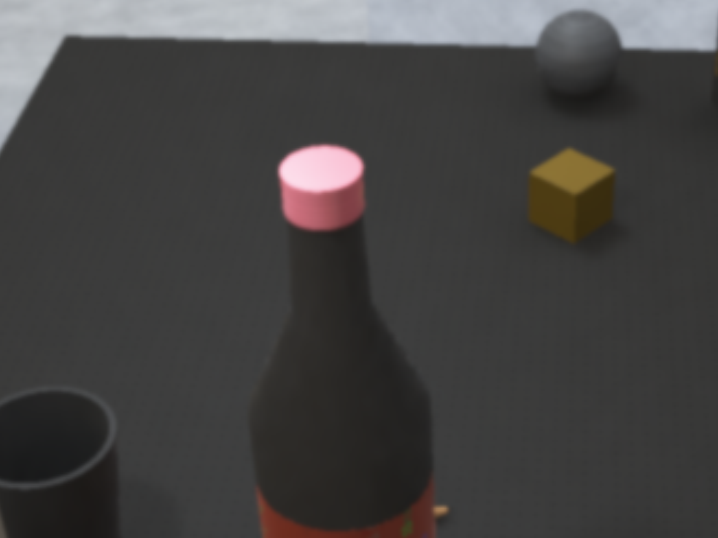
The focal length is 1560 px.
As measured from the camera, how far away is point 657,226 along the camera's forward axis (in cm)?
105.8

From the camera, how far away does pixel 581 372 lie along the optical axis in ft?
3.076

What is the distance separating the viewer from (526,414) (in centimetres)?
91.0

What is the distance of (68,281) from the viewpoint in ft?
3.413

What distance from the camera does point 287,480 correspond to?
2.051ft
